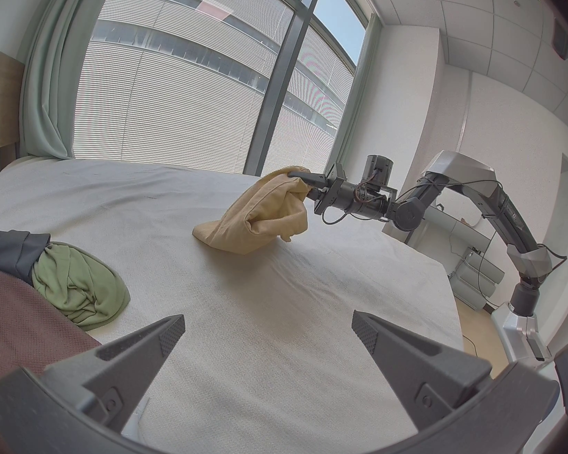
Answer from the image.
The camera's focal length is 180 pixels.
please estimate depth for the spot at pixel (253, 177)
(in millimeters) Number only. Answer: 1285
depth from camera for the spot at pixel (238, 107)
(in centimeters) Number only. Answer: 117.6
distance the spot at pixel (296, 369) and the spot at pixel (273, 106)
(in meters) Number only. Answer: 1.562
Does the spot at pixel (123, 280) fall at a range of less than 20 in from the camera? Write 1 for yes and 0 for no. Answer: 1
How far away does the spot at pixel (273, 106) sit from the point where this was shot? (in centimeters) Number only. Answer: 126.0
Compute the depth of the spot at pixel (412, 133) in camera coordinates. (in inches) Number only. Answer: 62.0
